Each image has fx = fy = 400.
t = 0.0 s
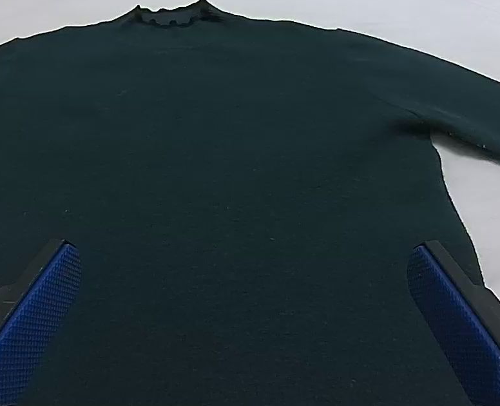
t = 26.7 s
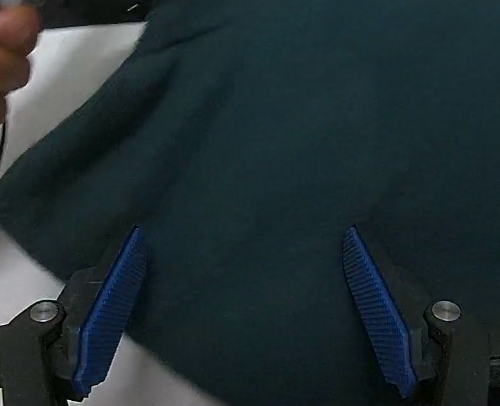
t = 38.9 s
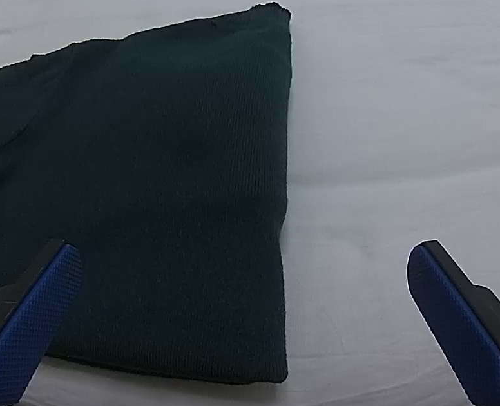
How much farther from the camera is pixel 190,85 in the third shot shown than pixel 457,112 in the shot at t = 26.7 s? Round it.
7in
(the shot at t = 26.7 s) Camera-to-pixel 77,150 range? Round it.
7in
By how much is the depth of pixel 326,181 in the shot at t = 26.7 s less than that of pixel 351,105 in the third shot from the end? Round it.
10in
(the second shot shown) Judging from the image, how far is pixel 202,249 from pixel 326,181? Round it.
2in
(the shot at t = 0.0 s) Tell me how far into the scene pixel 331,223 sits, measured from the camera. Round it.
12in
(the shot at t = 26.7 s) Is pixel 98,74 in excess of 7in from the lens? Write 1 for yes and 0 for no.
1
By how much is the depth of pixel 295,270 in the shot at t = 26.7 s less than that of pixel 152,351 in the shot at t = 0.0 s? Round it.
4in
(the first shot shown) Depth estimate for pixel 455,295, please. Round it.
4in
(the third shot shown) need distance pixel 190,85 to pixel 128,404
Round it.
10in
